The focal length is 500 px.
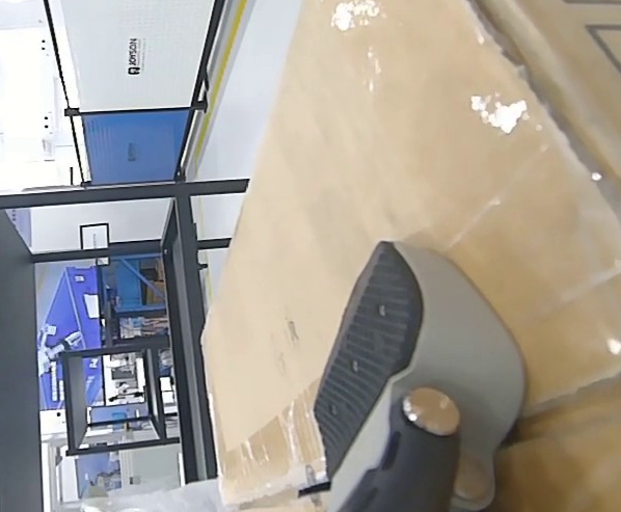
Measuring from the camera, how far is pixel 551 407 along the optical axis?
0.085 metres

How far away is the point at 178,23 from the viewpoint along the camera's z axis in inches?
95.69

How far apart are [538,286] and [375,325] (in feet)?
0.087

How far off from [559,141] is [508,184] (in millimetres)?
11

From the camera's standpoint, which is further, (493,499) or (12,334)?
(12,334)

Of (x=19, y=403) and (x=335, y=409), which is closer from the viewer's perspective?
(x=335, y=409)

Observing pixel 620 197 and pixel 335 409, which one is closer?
pixel 620 197

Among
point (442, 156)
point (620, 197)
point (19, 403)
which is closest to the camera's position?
point (620, 197)

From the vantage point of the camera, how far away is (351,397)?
0.315 ft

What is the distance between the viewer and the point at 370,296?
102mm

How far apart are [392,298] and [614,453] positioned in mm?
36

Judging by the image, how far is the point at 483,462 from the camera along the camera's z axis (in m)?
0.088

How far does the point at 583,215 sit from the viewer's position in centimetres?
7.4

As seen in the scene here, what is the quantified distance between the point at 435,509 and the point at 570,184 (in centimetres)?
4.6

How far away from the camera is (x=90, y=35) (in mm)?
2267

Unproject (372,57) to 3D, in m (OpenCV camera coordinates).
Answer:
(0.013, -0.040, 0.110)

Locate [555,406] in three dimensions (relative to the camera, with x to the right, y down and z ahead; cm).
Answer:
(3.4, 2.2, 8.4)

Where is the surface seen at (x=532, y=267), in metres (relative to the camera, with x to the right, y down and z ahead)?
(0.031, 0.002, 0.084)

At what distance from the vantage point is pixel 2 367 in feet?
2.227

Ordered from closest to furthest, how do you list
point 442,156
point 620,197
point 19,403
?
point 620,197 → point 442,156 → point 19,403

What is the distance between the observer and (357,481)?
80 millimetres

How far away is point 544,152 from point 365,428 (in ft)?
0.160

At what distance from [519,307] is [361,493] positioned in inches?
1.44
